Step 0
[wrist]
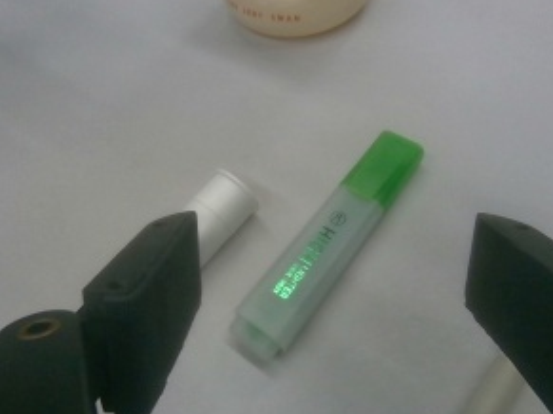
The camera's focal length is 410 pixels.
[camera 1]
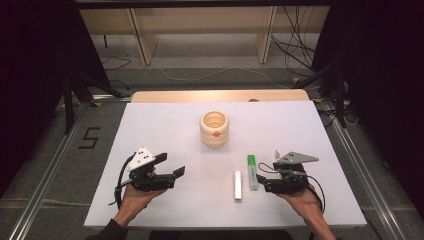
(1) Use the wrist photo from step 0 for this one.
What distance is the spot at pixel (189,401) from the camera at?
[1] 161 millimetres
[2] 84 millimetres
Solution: 1
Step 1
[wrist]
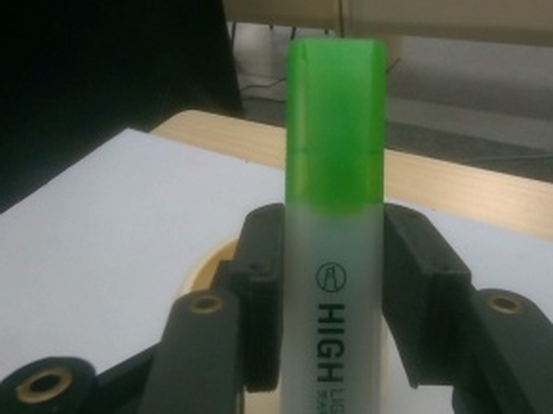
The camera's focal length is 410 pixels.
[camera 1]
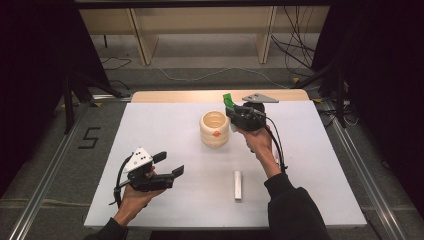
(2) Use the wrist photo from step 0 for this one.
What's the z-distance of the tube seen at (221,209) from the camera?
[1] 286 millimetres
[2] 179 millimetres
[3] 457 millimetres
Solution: 2
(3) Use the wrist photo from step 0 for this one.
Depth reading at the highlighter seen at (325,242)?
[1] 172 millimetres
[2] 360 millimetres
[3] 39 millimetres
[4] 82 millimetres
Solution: 1
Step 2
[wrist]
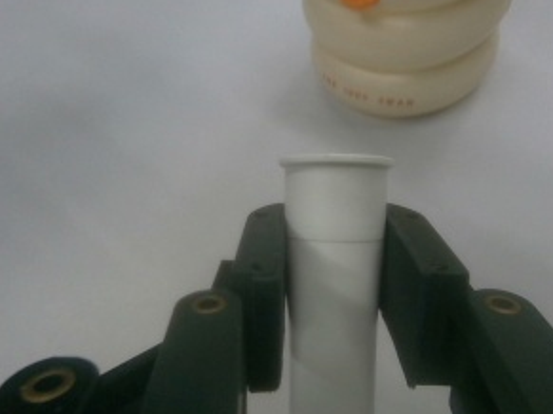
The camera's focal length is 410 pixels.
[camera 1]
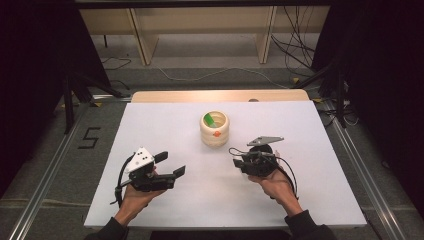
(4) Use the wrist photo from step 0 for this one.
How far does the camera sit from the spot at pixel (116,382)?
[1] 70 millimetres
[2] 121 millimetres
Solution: 1
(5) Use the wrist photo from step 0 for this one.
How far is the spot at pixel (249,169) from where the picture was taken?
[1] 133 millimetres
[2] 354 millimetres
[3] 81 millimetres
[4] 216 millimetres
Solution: 4
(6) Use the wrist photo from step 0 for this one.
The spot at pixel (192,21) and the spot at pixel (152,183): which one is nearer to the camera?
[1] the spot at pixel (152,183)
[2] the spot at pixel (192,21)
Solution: 1
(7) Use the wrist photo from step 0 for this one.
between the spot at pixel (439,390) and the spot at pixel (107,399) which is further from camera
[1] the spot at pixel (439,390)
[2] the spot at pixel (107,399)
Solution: 1
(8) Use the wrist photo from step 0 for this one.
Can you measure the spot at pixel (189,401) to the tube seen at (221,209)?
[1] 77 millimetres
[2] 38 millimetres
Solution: 1
